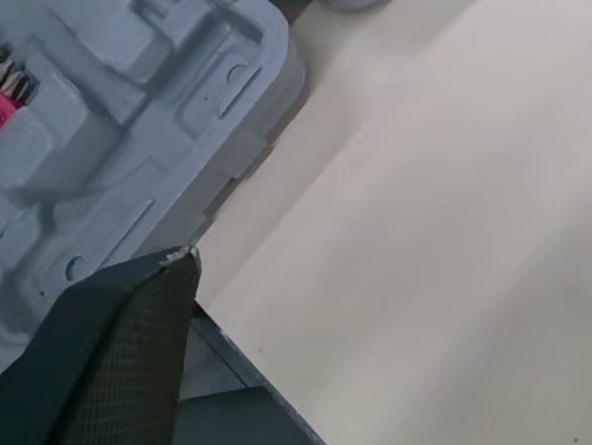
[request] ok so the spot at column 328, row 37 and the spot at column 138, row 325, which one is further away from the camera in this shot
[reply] the spot at column 328, row 37
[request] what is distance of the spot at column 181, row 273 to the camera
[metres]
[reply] approx. 0.098 meters
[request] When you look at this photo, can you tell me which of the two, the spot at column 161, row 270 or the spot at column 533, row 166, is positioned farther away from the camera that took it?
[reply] the spot at column 533, row 166
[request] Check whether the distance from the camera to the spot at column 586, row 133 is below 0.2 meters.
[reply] yes
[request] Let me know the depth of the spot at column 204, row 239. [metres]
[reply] approx. 0.183 meters
